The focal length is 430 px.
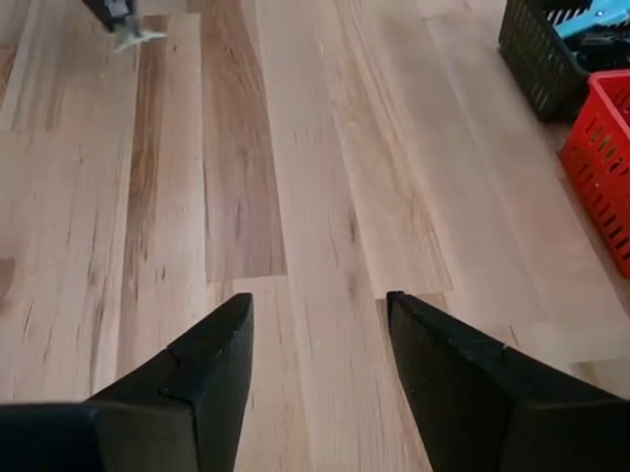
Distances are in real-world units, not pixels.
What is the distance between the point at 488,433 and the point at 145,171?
0.240 m

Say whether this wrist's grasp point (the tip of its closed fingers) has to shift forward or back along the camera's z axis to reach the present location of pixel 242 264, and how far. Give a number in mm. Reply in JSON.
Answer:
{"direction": "forward", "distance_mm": 122}

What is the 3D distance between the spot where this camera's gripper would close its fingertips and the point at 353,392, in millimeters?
112

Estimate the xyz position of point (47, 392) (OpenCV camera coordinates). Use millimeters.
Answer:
(-126, 74, 191)

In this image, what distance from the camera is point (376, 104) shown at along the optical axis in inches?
11.75

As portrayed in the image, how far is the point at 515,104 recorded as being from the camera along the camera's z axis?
1.013ft

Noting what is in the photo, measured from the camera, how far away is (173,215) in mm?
242

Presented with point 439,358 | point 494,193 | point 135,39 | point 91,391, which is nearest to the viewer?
point 439,358

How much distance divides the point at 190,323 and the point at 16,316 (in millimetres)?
89

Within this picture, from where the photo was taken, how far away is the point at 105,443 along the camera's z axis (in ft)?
0.116

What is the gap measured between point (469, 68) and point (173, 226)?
0.243 m

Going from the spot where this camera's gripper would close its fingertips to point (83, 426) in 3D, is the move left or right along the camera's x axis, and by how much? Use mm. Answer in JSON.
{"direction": "left", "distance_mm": 23}

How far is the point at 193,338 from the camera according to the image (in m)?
0.078

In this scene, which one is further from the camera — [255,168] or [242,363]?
[255,168]

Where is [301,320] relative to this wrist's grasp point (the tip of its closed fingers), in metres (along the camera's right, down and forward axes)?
(-0.011, 0.025, 0.110)

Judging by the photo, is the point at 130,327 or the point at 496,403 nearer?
the point at 496,403

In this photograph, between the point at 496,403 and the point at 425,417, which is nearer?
the point at 496,403

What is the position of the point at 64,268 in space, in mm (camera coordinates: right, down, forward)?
(-135, 17, 221)

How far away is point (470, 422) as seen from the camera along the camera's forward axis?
0.071 meters

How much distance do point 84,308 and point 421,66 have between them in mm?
278

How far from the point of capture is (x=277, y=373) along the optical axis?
20.6cm

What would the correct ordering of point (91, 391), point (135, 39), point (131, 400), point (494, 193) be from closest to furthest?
point (131, 400), point (91, 391), point (494, 193), point (135, 39)

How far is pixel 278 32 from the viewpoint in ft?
1.074

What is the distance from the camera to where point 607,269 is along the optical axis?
24.9 cm

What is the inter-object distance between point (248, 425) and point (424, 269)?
12.3cm

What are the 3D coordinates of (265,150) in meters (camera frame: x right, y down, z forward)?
(-0.032, -0.055, 0.270)

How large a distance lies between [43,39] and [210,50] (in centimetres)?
12.5
